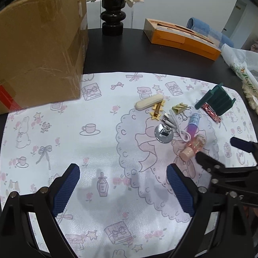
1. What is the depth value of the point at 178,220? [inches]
The depth is 6.3 in.
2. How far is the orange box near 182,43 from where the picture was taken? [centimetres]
Looks like 33.9 cm.
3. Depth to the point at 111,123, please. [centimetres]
21.5 cm, roughly.
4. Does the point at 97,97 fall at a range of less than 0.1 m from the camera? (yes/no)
no
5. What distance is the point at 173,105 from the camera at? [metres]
0.249 m.
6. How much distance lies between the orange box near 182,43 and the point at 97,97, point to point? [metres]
approx 0.384 m
